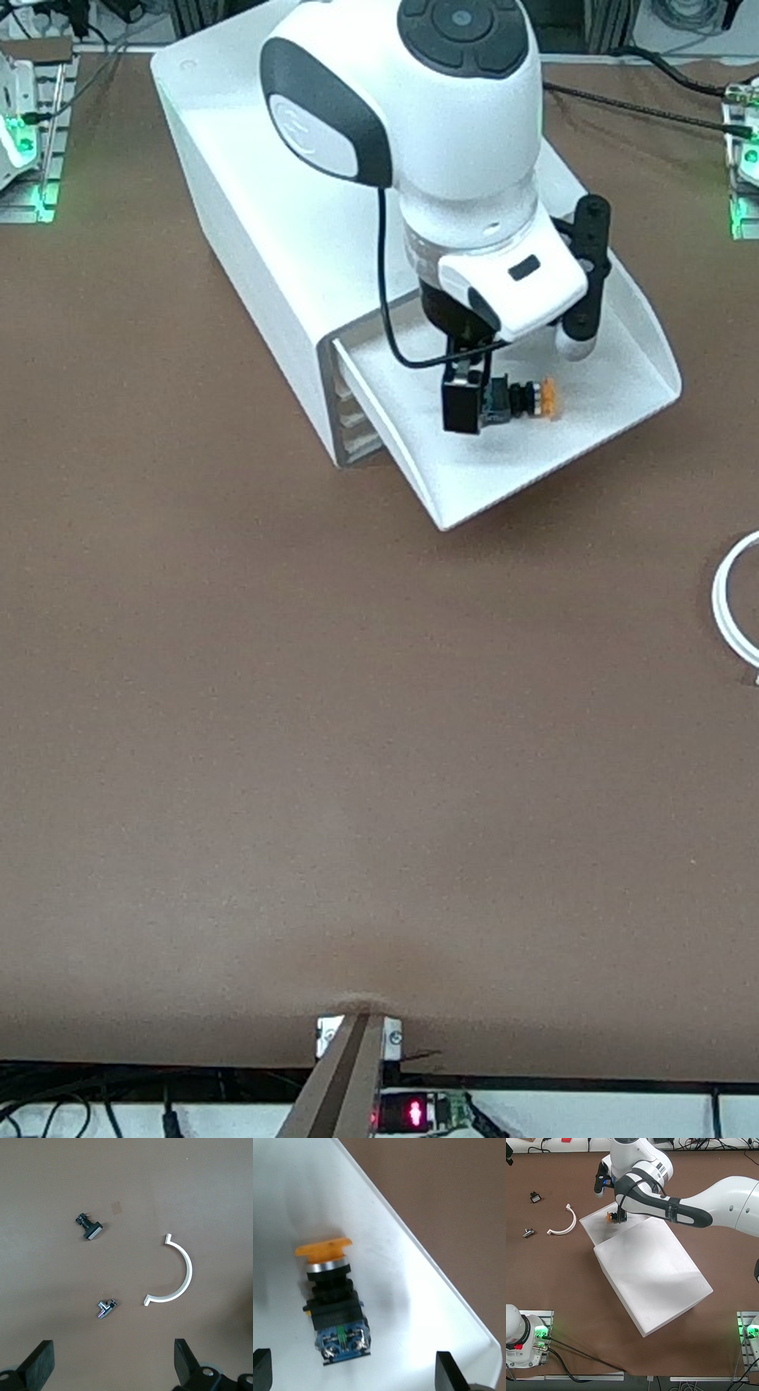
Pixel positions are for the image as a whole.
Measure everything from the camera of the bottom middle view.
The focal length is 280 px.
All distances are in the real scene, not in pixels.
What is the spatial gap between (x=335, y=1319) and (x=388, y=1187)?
272 mm

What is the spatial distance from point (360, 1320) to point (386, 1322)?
3.1 cm

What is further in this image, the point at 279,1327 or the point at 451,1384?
the point at 279,1327

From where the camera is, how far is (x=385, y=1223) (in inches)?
8.24

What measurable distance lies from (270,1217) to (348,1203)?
5.8 cm

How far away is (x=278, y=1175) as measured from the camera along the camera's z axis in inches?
7.76

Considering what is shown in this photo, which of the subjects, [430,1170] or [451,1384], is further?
[430,1170]

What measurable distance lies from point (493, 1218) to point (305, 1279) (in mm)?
322

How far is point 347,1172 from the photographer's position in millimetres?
205

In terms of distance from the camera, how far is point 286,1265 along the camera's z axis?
203 millimetres

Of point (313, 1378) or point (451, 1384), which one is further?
point (313, 1378)

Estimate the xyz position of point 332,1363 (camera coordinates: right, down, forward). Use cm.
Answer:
(-3.3, 6.7, 19.1)

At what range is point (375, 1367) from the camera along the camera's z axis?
21.5 cm

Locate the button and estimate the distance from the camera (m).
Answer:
(332, 1302), 0.188 m

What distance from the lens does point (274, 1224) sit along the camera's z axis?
20.1cm

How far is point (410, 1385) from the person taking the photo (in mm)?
216

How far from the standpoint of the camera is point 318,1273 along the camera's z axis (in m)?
0.18

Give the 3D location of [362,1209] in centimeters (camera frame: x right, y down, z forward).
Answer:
(-1.2, -4.1, 20.7)
